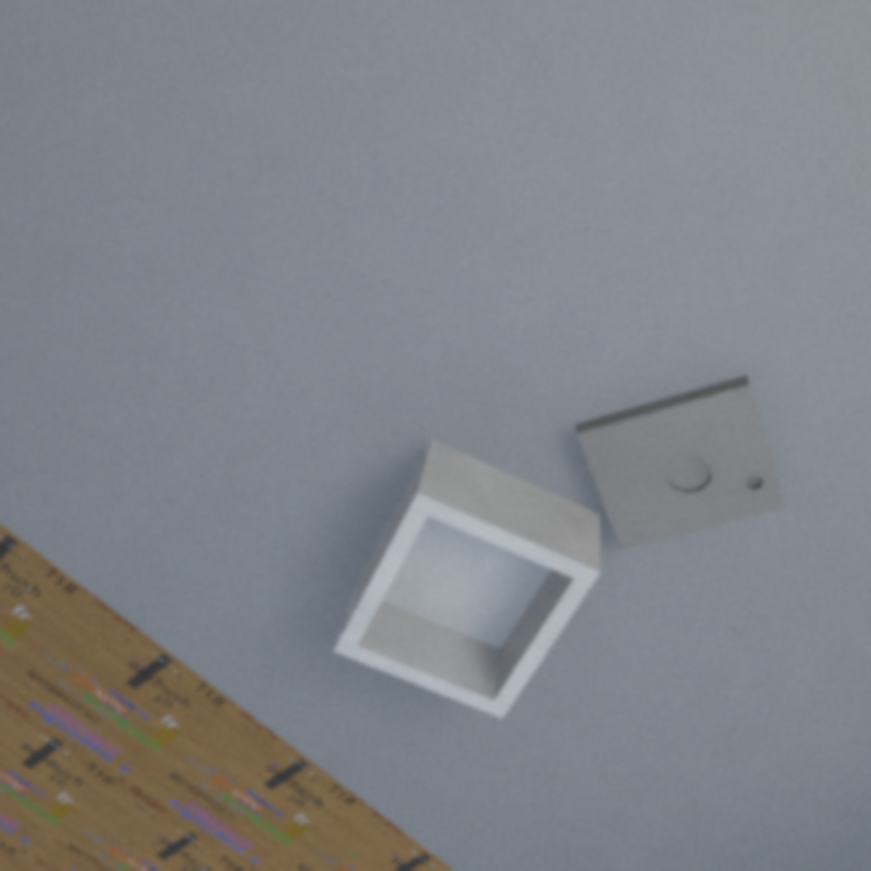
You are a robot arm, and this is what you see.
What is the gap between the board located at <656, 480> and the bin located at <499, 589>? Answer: Approx. 0.2 inches.
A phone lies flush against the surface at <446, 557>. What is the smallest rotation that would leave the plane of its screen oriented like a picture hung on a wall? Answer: Approx. 90 degrees.
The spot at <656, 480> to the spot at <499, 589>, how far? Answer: Approx. 3.8 inches.
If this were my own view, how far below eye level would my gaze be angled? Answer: Approx. 59 degrees.
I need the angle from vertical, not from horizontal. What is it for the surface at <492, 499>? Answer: Approx. 0 degrees.
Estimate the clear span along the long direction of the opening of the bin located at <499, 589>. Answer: Approx. 3.2 inches.
